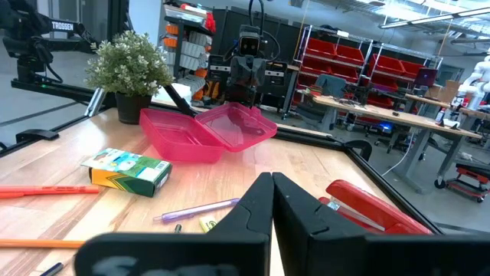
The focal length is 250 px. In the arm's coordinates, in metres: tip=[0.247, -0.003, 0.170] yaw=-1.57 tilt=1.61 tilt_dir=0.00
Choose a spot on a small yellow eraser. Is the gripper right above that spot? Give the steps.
Small yellow eraser: pixel (204, 223)
Where the gripper would land: below the image
Gap right in the image ~ -0.031 m
Gap up in the image ~ 0.185 m
Image right, in the arm's axes = (cos(yaw), sin(yaw)) = (cos(-1.57), sin(-1.57)) = (0.001, -1.000)
Image up, in the arm's axes = (-sin(yaw), cos(yaw)) = (1.000, 0.001)
Move = gap right * image right + gap up * image up = -0.031 * (0.001, -1.000) + 0.185 * (1.000, 0.001) = (0.185, 0.031) m
Target = tip + move = (0.247, -0.003) + (0.185, 0.031) = (0.432, 0.028) m
Length of the move = sqrt(0.185**2 + 0.031**2) = 0.188 m
Lined up (within 0.02 m)? 0.188 >= 0.02, so no
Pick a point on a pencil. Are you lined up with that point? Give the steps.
Pencil: pixel (26, 244)
Where the gripper would land: below the image
Gap right in the image ~ -0.206 m
Gap up in the image ~ 0.110 m
Image right, in the arm's axes = (cos(yaw), sin(yaw)) = (cos(-1.57), sin(-1.57)) = (0.001, -1.000)
Image up, in the arm's axes = (-sin(yaw), cos(yaw)) = (1.000, 0.001)
Move = gap right * image right + gap up * image up = -0.206 * (0.001, -1.000) + 0.110 * (1.000, 0.001) = (0.110, 0.206) m
Target = tip + move = (0.247, -0.003) + (0.110, 0.206) = (0.357, 0.203) m
Length of the move = sqrt(0.110**2 + 0.206**2) = 0.234 m
Lined up (within 0.02 m)? 0.234 >= 0.02, so no
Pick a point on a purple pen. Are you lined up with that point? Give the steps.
Purple pen: pixel (187, 213)
Where the gripper would land: below the image
Gap right in the image ~ -0.058 m
Gap up in the image ~ 0.204 m
Image right, in the arm's axes = (cos(yaw), sin(yaw)) = (cos(-1.57), sin(-1.57)) = (0.001, -1.000)
Image up, in the arm's axes = (-sin(yaw), cos(yaw)) = (1.000, 0.001)
Move = gap right * image right + gap up * image up = -0.058 * (0.001, -1.000) + 0.204 * (1.000, 0.001) = (0.204, 0.058) m
Target = tip + move = (0.247, -0.003) + (0.204, 0.058) = (0.451, 0.055) m
Length of the move = sqrt(0.204**2 + 0.058**2) = 0.212 m
Lined up (within 0.02 m)? 0.212 >= 0.02, so no
